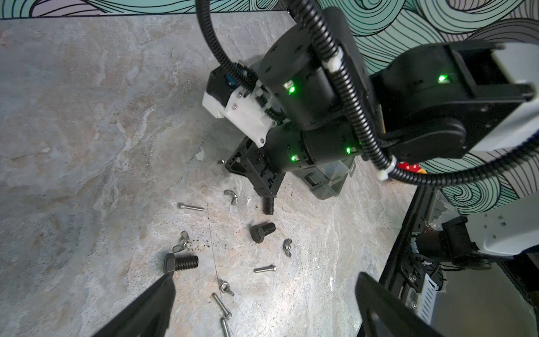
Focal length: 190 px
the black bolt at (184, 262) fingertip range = 7.7 in
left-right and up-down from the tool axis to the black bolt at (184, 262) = left: 4.2 in and down: 4.9 in
